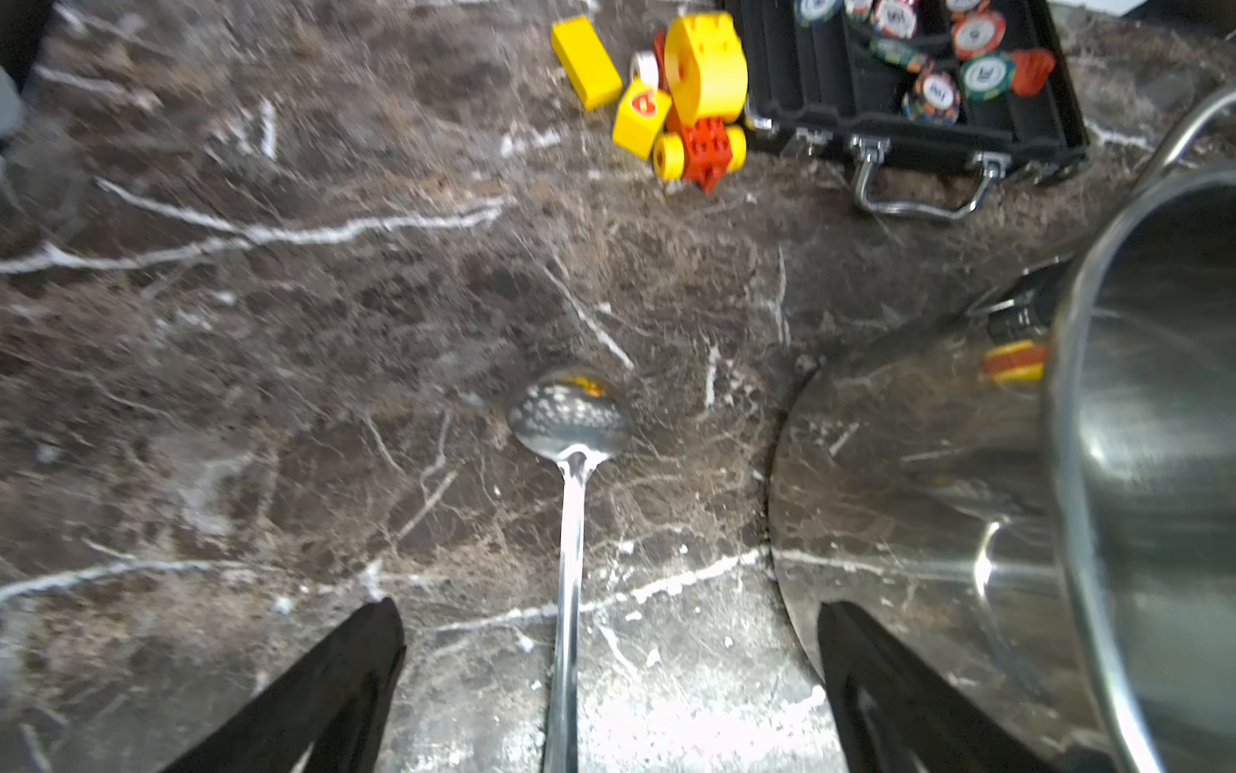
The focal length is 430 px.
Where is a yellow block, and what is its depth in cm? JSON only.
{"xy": [705, 62], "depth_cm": 26.1}
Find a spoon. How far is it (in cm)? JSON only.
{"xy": [568, 417], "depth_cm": 23.1}
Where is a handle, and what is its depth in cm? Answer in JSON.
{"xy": [869, 149], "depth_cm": 31.2}
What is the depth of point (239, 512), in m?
0.226
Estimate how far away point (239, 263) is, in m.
0.255
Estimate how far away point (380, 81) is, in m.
0.297
